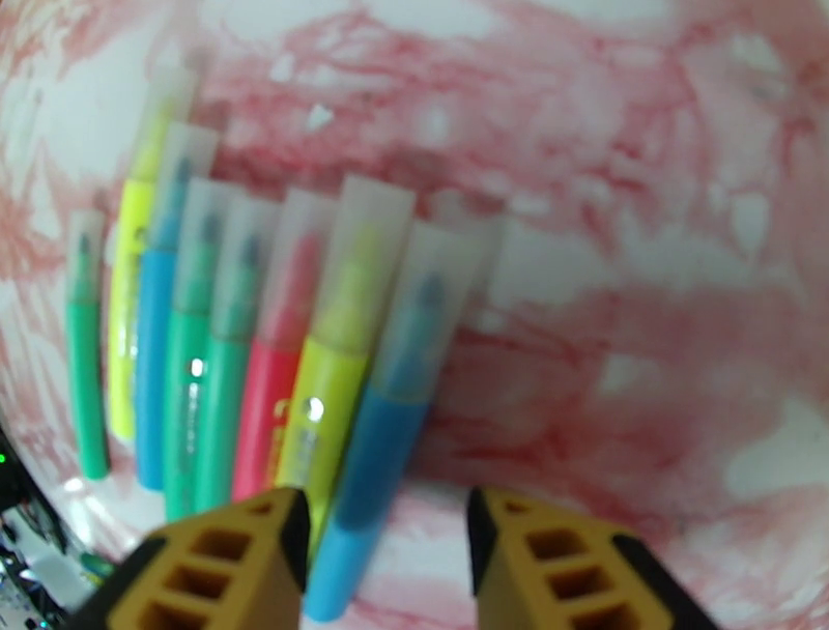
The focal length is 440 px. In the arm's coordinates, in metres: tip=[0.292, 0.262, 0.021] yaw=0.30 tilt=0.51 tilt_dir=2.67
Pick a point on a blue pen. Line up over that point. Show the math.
Blue pen: pixel (378, 456)
Where the gripper would land: (422, 483)
Gap right in the image ≈ -0.007 m
Gap up in the image ≈ 0.013 m
Image right, in the arm's axes = (cos(yaw), sin(yaw)) = (cos(0.30), sin(0.30)) = (0.955, 0.296)
Image up, in the arm's axes = (-sin(yaw), cos(yaw)) = (-0.296, 0.955)
Move = gap right × image right + gap up × image up = -0.007 × (0.955, 0.296) + 0.013 × (-0.296, 0.955) = (-0.011, 0.010) m
New position = tip + move = (0.292, 0.262) + (-0.011, 0.010) = (0.281, 0.272) m
Distance to move = √((-0.011)² + 0.010²) = 0.015 m
Lined up before the move (within 0.02 m)? 0.015 < 0.02, so yes
